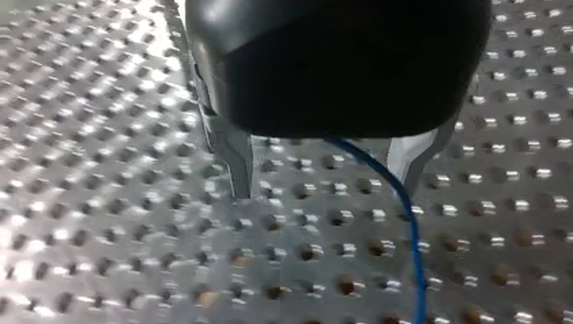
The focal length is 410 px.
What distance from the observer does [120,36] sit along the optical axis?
258 millimetres

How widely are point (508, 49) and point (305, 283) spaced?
15.9 cm

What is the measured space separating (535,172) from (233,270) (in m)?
0.134

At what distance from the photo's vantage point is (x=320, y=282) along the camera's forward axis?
16.0 cm

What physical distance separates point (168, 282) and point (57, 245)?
0.184ft

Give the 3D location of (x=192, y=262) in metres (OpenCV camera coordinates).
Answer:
(-0.039, 0.042, 0.171)

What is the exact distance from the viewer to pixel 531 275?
0.154 meters

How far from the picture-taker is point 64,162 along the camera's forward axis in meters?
0.208

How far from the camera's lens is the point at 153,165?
7.91 inches

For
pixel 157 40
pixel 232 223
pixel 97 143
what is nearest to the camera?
pixel 232 223

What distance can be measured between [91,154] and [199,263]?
0.281 ft

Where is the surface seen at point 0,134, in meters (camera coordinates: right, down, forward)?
(-0.153, -0.015, 0.224)

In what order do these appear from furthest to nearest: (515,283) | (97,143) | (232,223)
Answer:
(97,143) > (232,223) > (515,283)

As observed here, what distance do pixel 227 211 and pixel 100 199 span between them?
0.204 ft

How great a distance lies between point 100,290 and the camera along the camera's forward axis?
0.555 ft

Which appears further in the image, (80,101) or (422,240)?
(80,101)

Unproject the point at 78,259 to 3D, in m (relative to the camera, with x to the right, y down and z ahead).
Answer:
(-0.089, 0.042, 0.178)

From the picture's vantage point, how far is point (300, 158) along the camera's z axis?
192 millimetres

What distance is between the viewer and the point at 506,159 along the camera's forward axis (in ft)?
0.595

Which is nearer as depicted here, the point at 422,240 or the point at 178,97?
the point at 422,240

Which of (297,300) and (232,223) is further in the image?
(232,223)

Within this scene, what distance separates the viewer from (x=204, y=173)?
0.195 metres

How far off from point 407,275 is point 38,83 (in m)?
0.226
